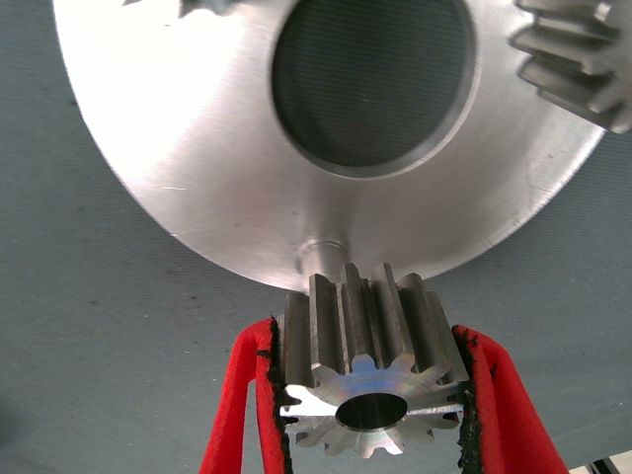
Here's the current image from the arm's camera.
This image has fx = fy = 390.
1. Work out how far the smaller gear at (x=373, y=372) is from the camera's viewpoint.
7 centimeters
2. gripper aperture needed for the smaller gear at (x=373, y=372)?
4 centimeters
